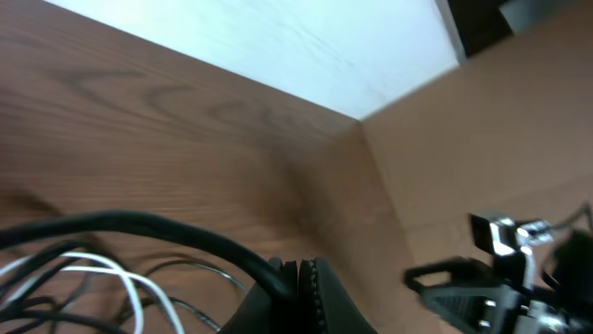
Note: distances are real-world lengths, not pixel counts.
Q1. Straight-line distance, the spot at [28, 193] to the spot at [398, 256]?
A1. Somewhere around 0.846 metres.

Q2. Straight-line distance, the spot at [365, 22] to the spot at [133, 40]?
A2. Somewhere around 0.405 metres.

Q3. Straight-line distance, the spot at [356, 116] to the spot at [329, 212]?
A3. Somewhere around 0.478 metres.

Q4. What's the range from the camera to the spot at [329, 212]?
A4. About 0.664 metres.

